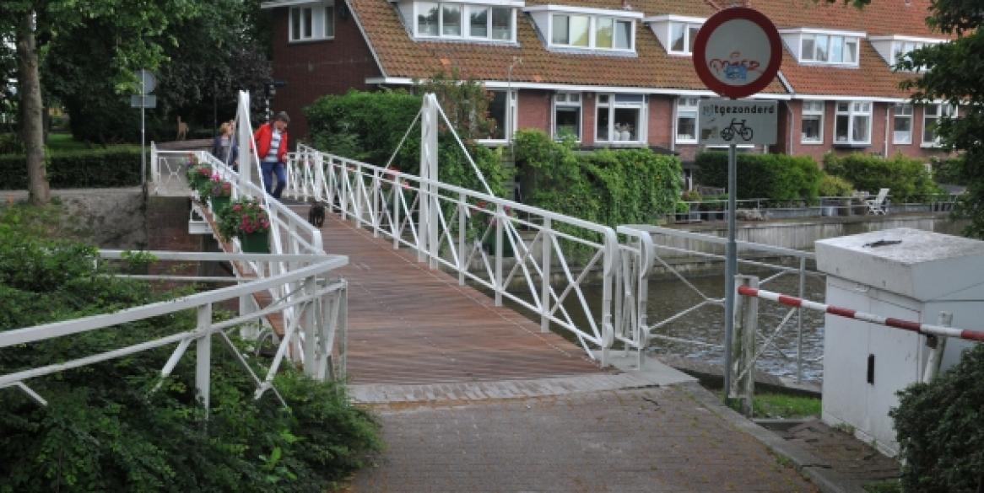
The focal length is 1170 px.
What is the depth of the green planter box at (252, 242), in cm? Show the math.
Edge pixels: (240, 241), (269, 241)
Actual size ≈ 30.8 cm
Size in pixels = 269 − 240 = 29 px
Distance from the camera = focal length × actual size ÷ size in pixels = 1170 × 30.8 ÷ 29 = 1242.6 cm
